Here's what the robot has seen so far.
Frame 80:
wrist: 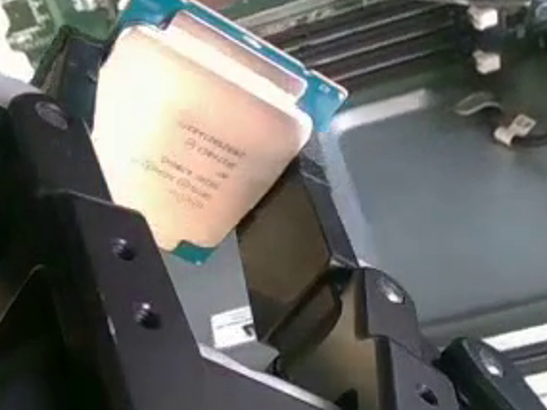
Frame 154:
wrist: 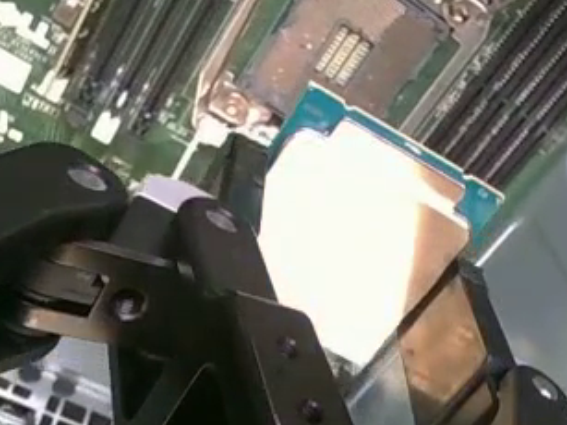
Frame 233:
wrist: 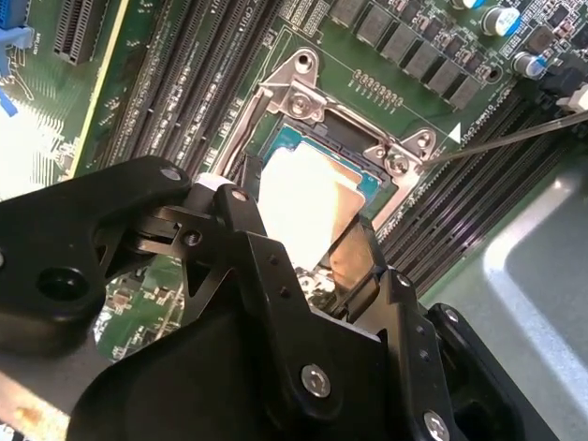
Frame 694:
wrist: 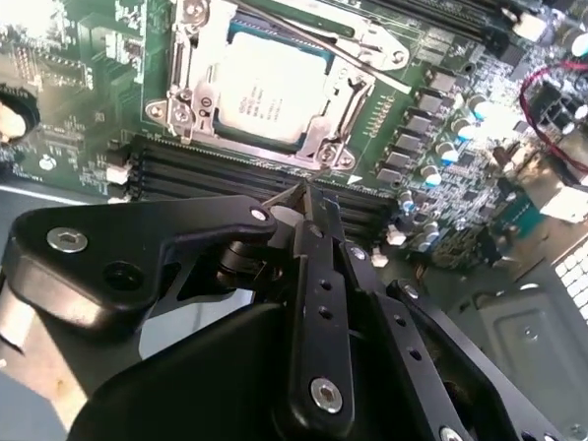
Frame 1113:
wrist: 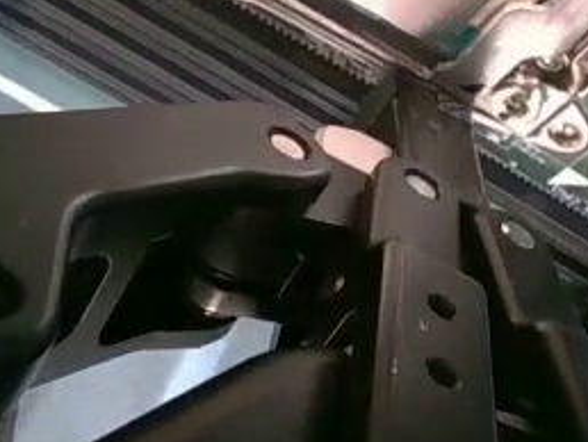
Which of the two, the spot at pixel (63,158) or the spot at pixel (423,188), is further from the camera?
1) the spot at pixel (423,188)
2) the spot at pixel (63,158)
1
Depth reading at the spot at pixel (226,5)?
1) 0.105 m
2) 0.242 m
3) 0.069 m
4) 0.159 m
4
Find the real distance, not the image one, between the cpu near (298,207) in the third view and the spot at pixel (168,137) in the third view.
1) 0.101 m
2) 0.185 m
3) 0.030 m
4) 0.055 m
4
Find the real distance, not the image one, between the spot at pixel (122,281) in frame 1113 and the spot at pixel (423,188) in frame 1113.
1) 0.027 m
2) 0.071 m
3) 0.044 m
3
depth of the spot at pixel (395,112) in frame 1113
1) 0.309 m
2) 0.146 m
2
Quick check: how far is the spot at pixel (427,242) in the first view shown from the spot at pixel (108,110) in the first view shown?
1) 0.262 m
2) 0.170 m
2
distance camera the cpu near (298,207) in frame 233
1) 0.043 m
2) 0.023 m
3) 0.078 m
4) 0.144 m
4
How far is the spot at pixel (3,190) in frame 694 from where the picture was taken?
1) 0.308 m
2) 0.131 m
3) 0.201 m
3
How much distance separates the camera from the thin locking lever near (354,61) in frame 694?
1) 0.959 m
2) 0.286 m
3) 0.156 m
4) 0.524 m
3
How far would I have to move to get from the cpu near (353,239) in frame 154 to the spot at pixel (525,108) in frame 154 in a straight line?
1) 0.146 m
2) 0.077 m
1
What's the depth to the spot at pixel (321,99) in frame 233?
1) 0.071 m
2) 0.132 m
2
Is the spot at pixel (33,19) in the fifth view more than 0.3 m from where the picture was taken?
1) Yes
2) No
2
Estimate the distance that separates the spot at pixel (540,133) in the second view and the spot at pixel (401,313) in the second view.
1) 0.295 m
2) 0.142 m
2
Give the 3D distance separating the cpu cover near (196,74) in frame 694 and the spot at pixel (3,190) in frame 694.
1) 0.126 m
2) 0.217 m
1
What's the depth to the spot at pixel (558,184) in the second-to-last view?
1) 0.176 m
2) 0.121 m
1
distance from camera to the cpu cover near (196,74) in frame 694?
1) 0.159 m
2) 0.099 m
1
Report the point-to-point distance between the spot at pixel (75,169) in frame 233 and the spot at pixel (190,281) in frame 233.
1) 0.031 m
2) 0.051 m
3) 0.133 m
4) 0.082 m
2
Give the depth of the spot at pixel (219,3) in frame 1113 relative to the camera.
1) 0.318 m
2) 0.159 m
2
